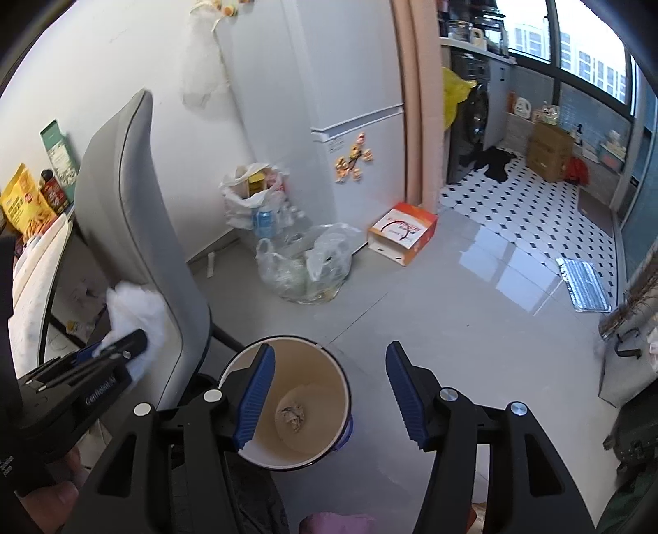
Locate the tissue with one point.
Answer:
(131, 308)

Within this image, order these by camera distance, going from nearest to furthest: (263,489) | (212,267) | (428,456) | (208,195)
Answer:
1. (263,489)
2. (428,456)
3. (208,195)
4. (212,267)

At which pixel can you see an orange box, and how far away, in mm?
(403, 236), 991 mm

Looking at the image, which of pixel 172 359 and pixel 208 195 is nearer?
pixel 172 359

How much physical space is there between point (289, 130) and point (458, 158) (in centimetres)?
105.9

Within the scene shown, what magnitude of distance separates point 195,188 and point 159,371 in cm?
91.4

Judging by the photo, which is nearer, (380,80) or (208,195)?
(380,80)

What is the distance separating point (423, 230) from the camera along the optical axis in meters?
1.001

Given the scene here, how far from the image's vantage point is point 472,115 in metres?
1.054

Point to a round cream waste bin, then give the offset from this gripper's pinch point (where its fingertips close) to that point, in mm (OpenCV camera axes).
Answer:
(343, 386), offset (22, 129, 248)

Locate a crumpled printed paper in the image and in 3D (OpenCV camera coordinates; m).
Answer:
[291,415], at (-0.090, 0.325, 0.551)

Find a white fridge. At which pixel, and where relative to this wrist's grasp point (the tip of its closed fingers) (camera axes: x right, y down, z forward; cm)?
[329,102], offset (0.0, -55.9, 47.4)

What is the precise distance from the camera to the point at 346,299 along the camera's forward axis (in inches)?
38.46

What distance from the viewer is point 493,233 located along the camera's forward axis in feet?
3.534

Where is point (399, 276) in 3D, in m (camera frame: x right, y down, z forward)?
(0.291, -0.023, 1.010)

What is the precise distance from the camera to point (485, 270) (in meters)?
0.954

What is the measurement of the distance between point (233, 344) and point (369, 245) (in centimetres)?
73.0

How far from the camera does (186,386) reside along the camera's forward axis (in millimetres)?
437

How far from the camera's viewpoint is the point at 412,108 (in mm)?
778

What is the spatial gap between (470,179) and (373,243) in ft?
3.187

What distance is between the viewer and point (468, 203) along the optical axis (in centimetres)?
124.8

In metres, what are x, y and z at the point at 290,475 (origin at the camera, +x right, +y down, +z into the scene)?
(-0.115, 0.583, 0.588)
